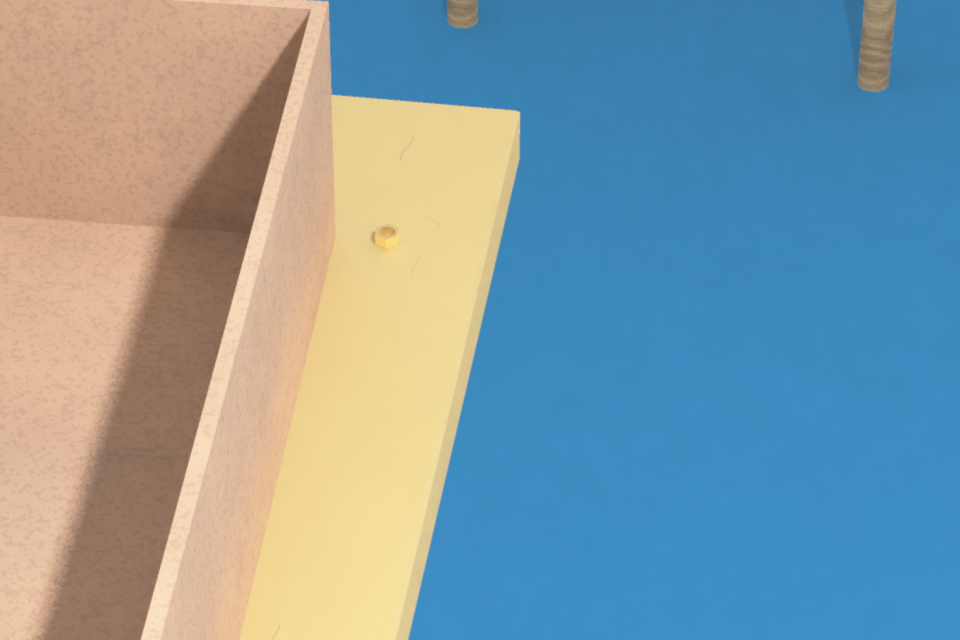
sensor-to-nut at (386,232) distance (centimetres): 148
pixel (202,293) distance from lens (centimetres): 145
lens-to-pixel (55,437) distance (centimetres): 137
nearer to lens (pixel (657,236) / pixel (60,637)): pixel (60,637)
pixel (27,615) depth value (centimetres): 130
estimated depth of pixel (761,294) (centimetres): 285
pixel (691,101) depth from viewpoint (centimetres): 306
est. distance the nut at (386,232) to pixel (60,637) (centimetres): 28
